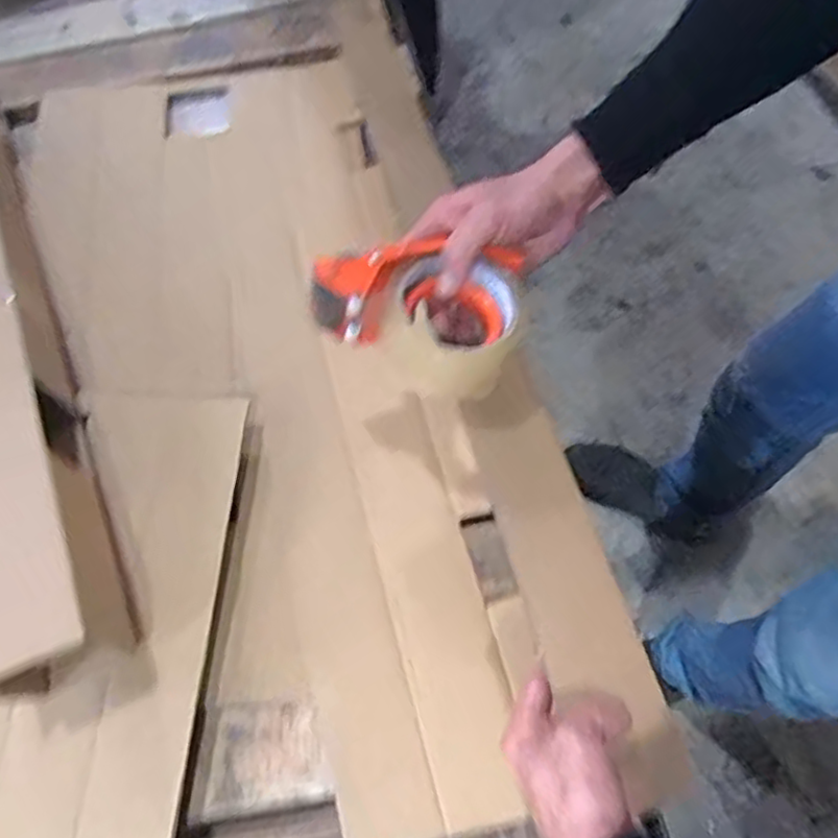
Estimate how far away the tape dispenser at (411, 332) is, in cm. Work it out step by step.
Edges: (312, 315), (520, 315)
True span ≈ 14.3 cm
Apparent span = 520 − 312 = 208 px
Focal length ≈ 700 px
Distance from the camera = focal length × true span / apparent span = 700 × 14.3 / 208 = 48.1 cm
